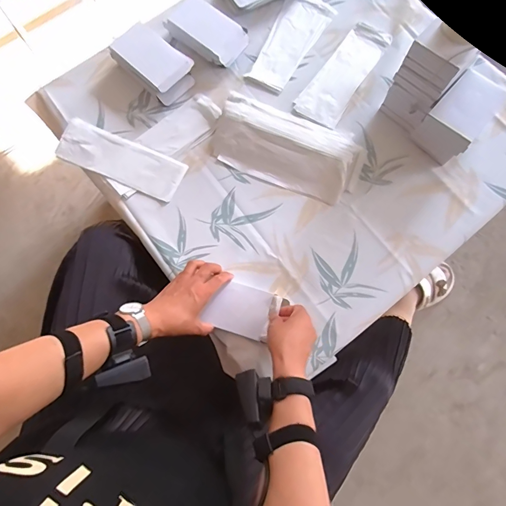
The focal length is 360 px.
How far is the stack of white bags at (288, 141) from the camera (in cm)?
70.6
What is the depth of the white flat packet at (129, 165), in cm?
71.7
